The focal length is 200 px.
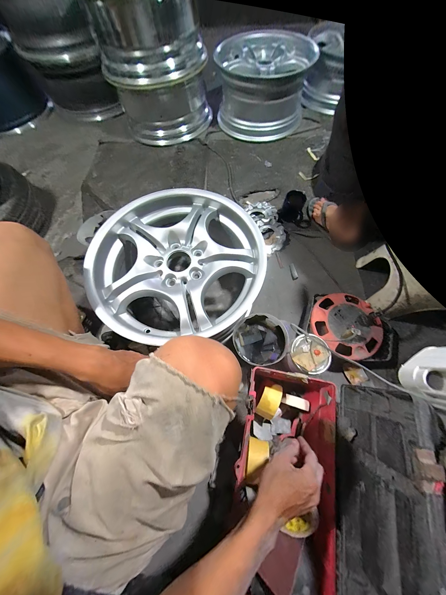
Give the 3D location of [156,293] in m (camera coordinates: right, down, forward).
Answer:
(-0.164, -0.010, 0.484)

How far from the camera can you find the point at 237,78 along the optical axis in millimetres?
878

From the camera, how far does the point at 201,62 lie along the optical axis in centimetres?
91.9

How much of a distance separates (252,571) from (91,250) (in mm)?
685

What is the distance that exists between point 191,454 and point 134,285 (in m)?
0.402

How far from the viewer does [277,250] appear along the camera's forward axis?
2.521ft

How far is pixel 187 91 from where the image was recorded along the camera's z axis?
96.2cm

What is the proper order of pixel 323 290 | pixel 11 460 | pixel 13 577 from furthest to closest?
pixel 323 290 > pixel 11 460 > pixel 13 577

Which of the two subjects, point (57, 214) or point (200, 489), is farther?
point (57, 214)

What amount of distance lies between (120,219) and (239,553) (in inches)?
27.58

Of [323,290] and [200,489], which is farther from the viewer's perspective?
[323,290]

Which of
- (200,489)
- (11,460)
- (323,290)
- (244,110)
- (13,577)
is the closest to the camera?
(13,577)

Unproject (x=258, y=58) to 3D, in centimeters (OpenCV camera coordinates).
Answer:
(17.7, -120.6, 99.5)

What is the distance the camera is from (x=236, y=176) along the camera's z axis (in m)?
0.925

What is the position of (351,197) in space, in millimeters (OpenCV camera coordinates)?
(443, -346, 681)

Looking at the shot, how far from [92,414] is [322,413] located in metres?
0.476

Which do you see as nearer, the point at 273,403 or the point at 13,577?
the point at 13,577

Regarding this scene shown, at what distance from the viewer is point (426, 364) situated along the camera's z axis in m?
0.303

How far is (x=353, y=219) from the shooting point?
722mm

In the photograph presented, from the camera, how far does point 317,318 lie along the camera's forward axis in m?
0.591

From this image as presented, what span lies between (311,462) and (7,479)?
0.410 meters

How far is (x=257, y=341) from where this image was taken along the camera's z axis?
23.52 inches

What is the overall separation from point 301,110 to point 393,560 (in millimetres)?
1520
